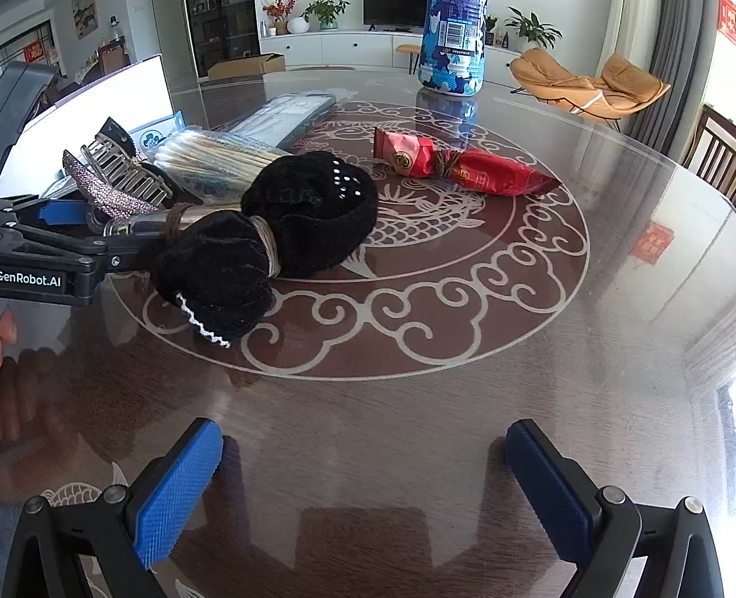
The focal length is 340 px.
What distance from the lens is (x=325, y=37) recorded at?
1963 millimetres

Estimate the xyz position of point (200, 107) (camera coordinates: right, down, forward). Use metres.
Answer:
(-0.229, -0.273, 0.373)

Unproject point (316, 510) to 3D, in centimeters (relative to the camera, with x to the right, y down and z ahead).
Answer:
(-1.6, 6.6, 9.1)

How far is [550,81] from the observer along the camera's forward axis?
48.40 inches

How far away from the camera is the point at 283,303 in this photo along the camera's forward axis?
144 millimetres

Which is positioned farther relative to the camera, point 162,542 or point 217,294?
point 217,294

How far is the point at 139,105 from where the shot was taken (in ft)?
0.92

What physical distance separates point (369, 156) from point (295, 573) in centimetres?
24.6

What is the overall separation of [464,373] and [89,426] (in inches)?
6.36

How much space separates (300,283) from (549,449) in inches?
4.73

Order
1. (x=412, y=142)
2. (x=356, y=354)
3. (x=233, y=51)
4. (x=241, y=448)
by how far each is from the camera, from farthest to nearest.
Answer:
(x=233, y=51) → (x=412, y=142) → (x=356, y=354) → (x=241, y=448)

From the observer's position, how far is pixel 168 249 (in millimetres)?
110

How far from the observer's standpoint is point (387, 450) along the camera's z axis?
104 millimetres

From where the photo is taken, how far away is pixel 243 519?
8.7cm

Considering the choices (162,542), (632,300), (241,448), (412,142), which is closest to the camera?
(162,542)

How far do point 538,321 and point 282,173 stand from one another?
5.05 inches

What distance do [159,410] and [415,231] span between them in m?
0.15

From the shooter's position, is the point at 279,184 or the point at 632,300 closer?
the point at 279,184

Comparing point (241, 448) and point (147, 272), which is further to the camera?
point (147, 272)

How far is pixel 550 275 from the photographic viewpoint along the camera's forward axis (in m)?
0.16

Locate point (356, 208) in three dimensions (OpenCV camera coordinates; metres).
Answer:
(-0.005, -0.037, 0.136)

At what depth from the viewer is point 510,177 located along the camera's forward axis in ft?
0.59

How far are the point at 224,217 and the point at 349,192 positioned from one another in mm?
51
